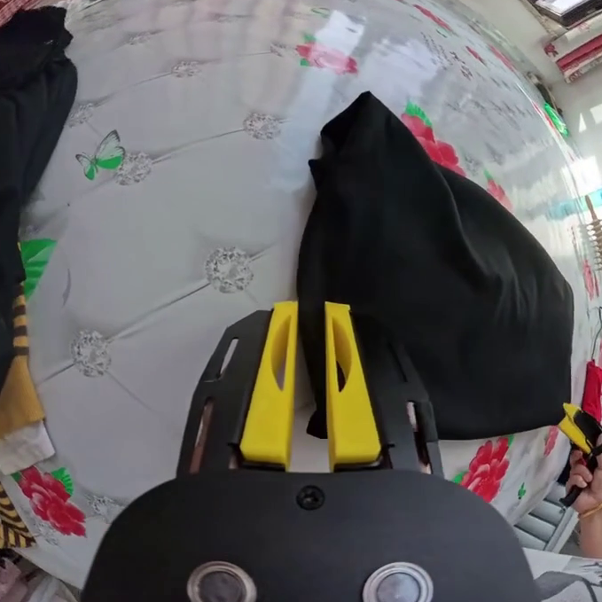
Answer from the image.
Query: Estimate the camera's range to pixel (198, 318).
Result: 14.8 centimeters
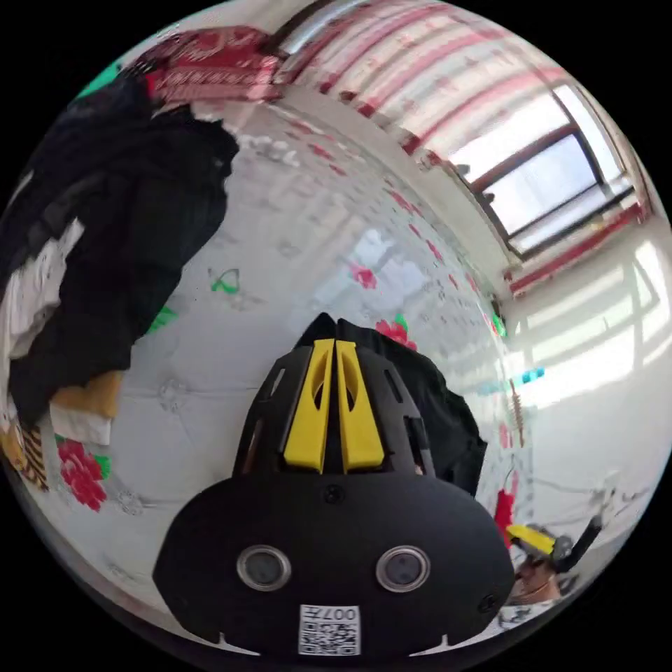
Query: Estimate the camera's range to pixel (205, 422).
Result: 15.4 centimeters
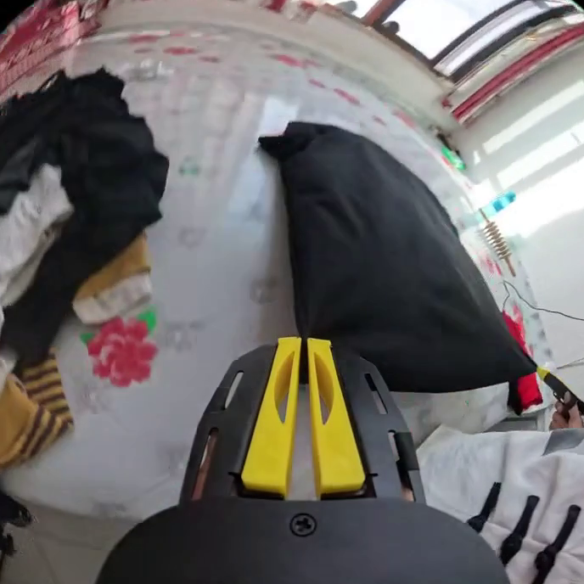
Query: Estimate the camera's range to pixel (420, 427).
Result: 30.2 centimeters
